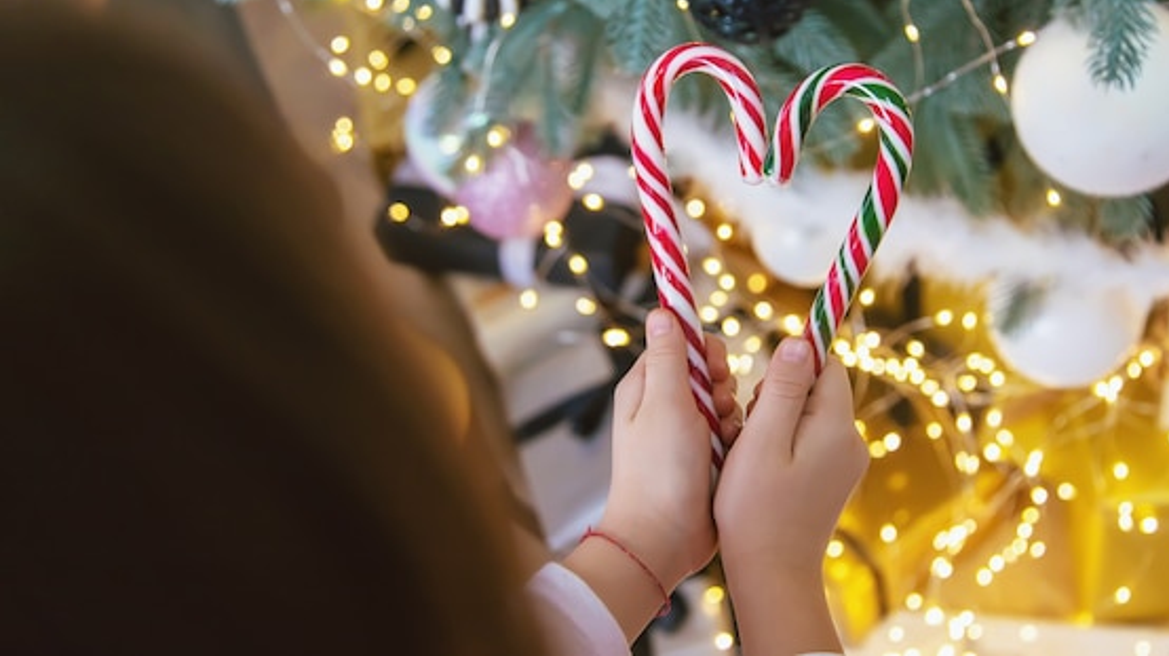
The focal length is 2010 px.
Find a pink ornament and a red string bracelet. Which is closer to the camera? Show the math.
Pink ornament: pixel (515, 188), depth: about 121.5 cm
Red string bracelet: pixel (636, 562), depth: about 82.7 cm
Depths: 82.7 < 121.5
Answer: red string bracelet
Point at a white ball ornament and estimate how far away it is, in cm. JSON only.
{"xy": [1115, 112], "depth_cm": 94.3}
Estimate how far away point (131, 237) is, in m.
0.629
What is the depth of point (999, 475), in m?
1.350
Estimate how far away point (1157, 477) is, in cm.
129.5
